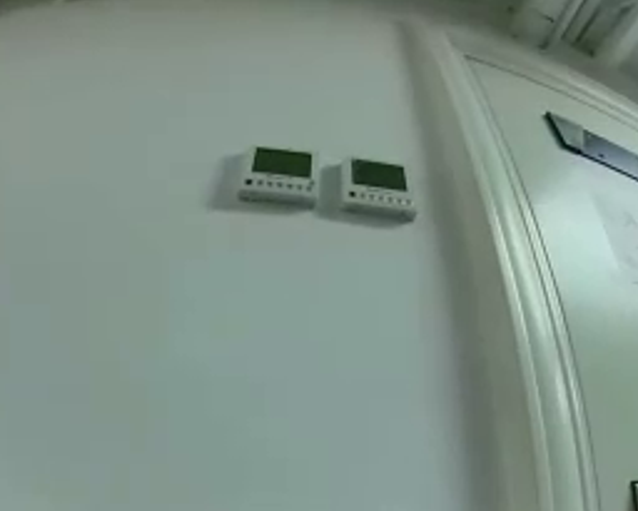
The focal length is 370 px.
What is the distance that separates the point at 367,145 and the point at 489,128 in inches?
10.00

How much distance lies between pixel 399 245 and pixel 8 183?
0.483 m

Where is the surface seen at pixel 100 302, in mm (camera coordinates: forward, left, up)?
(327, 202, -34)

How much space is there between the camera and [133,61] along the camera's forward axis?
0.625 metres

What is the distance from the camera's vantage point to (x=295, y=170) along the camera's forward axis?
45.4cm

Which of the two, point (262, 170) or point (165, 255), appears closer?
point (165, 255)

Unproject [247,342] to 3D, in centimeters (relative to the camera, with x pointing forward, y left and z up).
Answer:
(32.1, 6.3, -7.4)

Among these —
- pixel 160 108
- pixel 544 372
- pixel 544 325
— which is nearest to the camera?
pixel 544 372

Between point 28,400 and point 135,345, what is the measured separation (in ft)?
0.347

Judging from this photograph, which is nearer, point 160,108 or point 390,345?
point 390,345

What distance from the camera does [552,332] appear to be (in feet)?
1.252

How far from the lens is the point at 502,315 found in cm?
35.7

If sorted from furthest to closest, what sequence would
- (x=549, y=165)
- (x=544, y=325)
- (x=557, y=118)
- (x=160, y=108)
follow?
(x=557, y=118) > (x=549, y=165) > (x=160, y=108) > (x=544, y=325)

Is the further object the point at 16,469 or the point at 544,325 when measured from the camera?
the point at 544,325

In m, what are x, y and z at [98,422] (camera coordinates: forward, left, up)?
(0.257, 0.180, -0.121)

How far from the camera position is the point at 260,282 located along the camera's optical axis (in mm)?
364

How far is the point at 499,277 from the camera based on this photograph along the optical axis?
382mm

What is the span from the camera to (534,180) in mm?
576

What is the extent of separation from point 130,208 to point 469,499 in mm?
446

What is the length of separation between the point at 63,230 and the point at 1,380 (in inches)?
6.68

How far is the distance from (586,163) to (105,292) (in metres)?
0.818

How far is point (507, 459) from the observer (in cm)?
27.7

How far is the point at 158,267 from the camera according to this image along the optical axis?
36.0 cm
